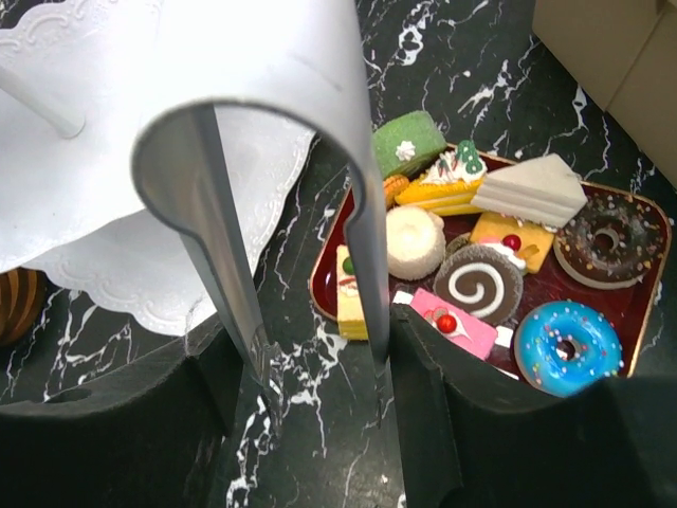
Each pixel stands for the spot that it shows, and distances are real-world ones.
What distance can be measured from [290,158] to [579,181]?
0.232 meters

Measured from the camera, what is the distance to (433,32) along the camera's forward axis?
16.95 inches

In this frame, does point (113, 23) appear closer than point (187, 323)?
Yes

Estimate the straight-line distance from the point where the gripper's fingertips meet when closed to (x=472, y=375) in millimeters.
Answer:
72

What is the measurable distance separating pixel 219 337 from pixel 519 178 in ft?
0.875

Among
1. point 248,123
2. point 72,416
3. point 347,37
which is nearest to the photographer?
point 72,416

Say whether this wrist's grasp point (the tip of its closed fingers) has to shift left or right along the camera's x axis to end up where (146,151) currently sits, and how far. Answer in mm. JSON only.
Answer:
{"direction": "left", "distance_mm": 20}

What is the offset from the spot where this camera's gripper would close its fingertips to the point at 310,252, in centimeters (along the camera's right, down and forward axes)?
(-1.7, -2.0, 25.2)

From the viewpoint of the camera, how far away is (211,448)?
99 mm

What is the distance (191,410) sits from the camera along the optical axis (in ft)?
0.287

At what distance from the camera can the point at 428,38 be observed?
0.430 metres

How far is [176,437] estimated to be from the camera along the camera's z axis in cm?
7.8

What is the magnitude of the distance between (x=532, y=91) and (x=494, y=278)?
0.185 metres

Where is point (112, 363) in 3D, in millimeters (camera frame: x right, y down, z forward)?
(-205, 100, 414)

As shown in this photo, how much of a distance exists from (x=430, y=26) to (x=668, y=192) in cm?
25.0

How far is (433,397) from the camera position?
0.251ft

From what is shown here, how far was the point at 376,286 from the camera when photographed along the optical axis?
94 mm

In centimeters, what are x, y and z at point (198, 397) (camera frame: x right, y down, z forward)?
(-2.8, 2.9, 9.2)

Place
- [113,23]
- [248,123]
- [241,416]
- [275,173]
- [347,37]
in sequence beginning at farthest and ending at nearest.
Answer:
[248,123], [275,173], [241,416], [113,23], [347,37]

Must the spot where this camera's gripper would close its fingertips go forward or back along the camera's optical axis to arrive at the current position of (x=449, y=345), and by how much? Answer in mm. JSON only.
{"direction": "back", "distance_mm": 45}

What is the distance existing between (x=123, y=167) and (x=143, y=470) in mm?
272

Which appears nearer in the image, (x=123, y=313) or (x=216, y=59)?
(x=216, y=59)

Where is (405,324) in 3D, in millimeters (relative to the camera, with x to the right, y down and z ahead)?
(17, 18, 118)

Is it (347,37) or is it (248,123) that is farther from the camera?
(248,123)

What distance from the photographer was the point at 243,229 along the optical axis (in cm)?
40.9

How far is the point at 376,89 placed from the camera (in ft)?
1.404
